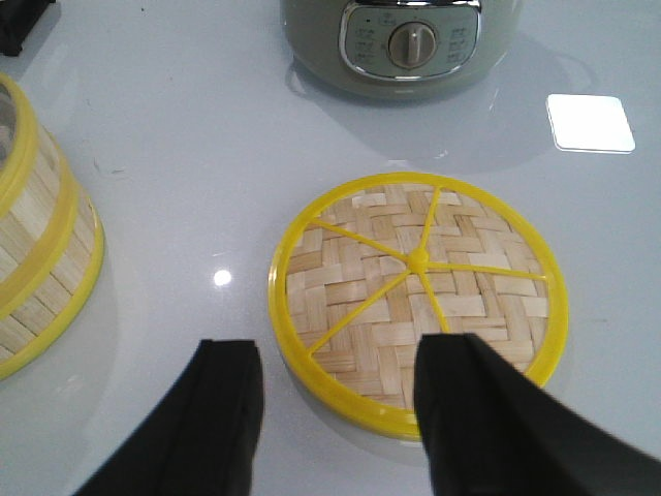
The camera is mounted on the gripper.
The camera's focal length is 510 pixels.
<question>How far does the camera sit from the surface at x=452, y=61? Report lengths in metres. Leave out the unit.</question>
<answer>0.466</answer>
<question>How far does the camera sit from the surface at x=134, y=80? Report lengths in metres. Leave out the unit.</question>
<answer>0.563</answer>
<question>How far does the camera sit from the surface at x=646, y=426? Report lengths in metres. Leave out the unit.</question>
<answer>0.345</answer>
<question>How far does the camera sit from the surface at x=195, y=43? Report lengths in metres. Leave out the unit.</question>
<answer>0.600</answer>
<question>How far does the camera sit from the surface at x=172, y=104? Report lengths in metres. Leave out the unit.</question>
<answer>0.538</answer>
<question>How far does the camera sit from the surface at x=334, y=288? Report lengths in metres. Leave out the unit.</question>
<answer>0.376</answer>
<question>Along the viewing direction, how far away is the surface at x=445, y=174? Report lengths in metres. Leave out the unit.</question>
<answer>0.479</answer>
